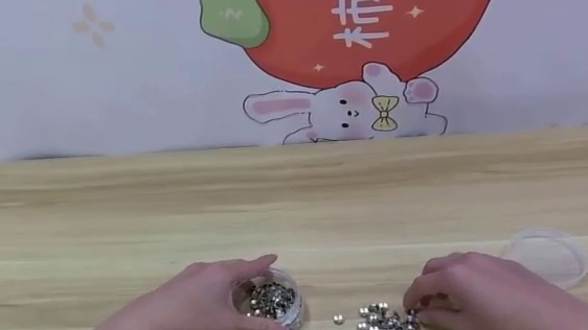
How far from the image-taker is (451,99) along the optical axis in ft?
1.908

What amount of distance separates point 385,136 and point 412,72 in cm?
9.6

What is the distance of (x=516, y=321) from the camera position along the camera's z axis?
316mm

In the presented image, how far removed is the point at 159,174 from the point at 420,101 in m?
0.328

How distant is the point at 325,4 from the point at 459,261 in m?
0.311

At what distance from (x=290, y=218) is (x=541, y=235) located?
253mm

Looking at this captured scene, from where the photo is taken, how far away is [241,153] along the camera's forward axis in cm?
63.9

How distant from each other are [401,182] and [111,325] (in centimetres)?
35.0

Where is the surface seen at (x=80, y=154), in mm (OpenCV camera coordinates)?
(-279, -15, 654)

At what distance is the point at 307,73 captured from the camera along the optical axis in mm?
570

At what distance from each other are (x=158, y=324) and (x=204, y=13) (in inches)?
13.70

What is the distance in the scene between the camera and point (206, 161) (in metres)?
0.627

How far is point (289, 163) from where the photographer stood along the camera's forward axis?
1.993ft

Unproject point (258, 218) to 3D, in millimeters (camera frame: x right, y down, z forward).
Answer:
(-39, 66, 535)

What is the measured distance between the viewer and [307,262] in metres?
0.485

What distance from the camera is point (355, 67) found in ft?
1.847

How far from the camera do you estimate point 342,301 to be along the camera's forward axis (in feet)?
1.462

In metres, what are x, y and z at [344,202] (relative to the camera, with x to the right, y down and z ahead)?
(0.056, 0.047, 0.540)
